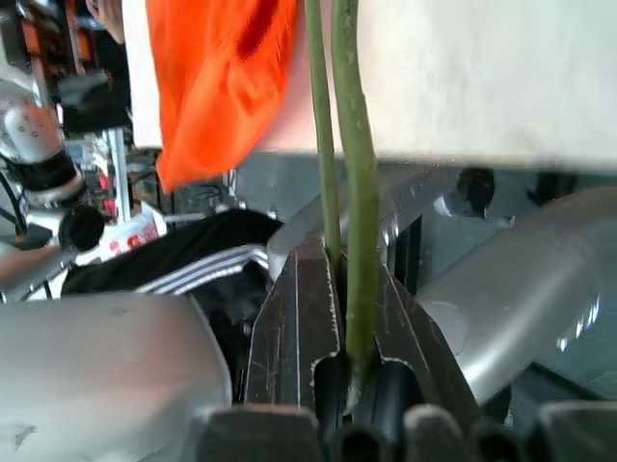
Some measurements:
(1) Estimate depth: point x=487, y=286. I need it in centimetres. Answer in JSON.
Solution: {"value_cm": 29.3}
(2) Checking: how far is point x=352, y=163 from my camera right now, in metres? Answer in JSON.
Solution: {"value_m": 0.062}
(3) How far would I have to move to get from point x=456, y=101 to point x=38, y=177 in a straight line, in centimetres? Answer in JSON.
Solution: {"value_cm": 43.9}
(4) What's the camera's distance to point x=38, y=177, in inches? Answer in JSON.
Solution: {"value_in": 16.0}
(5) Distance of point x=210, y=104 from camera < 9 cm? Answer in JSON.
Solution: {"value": false}
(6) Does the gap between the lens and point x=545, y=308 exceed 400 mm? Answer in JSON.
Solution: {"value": false}
